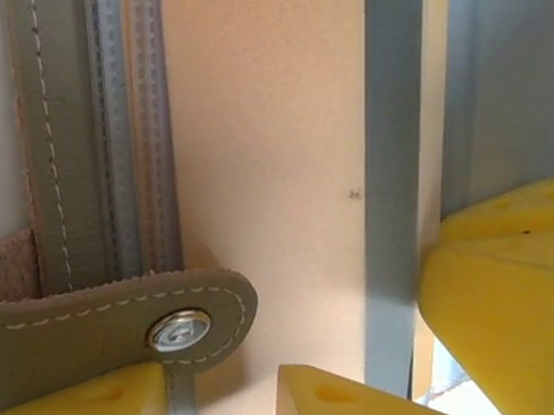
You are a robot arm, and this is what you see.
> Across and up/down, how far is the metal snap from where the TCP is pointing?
Left 0.3 inches, then up 0.7 inches
